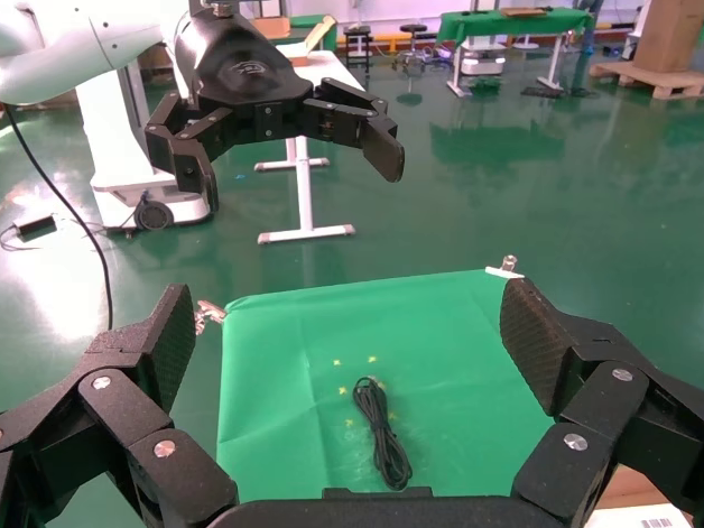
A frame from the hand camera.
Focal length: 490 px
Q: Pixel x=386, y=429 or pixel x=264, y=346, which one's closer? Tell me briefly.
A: Pixel x=386, y=429 sits closer.
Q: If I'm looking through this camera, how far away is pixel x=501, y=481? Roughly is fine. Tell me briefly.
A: 25 inches or so.
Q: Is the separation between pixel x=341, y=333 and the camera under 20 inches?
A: No
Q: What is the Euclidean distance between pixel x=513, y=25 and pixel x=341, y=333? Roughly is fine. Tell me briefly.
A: Roughly 137 inches.
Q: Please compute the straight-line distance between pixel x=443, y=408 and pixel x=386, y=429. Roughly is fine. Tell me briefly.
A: About 4 inches.
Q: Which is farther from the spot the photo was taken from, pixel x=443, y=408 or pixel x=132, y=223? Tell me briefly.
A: Pixel x=132, y=223 is the farther one.
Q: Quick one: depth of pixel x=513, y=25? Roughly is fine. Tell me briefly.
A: The camera is 141 inches from pixel x=513, y=25.
